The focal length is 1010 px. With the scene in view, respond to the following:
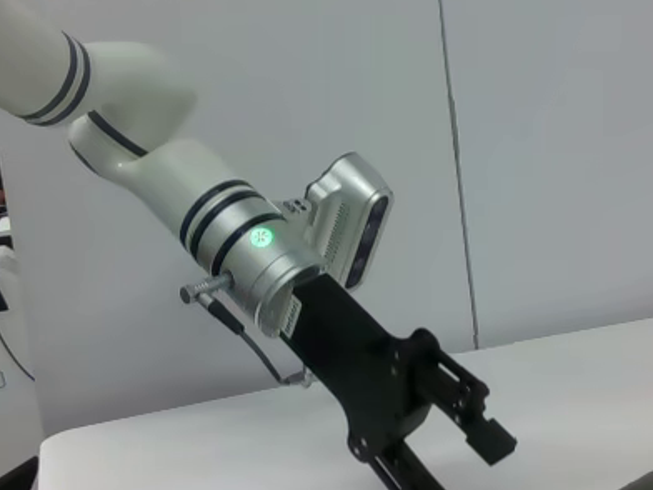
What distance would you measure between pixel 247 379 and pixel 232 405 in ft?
0.171

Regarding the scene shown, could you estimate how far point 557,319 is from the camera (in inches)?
37.20

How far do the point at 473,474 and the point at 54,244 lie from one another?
40.4 cm

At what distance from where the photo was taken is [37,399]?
850 millimetres

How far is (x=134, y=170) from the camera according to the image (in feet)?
2.004

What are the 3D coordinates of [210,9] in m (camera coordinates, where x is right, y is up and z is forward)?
(-0.097, 0.197, 0.836)

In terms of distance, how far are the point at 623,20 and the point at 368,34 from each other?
0.790 ft

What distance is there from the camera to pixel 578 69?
91.9cm

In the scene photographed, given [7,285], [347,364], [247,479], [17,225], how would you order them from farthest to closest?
1. [7,285]
2. [17,225]
3. [247,479]
4. [347,364]

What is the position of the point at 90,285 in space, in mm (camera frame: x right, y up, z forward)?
(-198, -34, 848)

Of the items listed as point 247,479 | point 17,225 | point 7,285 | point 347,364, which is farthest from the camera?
point 7,285

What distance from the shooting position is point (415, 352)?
52.9 cm

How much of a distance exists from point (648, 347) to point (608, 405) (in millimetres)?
147

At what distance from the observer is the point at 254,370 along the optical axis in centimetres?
88.7

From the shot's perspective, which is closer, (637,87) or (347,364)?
(347,364)

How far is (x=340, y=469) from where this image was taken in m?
0.669

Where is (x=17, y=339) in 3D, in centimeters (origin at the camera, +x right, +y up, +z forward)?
(-48.7, -14.8, 159.8)

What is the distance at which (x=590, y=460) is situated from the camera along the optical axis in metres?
0.629

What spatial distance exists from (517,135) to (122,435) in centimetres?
43.1

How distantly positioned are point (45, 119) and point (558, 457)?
373 mm

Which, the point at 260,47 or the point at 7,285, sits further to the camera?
the point at 7,285

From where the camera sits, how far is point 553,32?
0.908 metres

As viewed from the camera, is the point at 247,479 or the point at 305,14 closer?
the point at 247,479
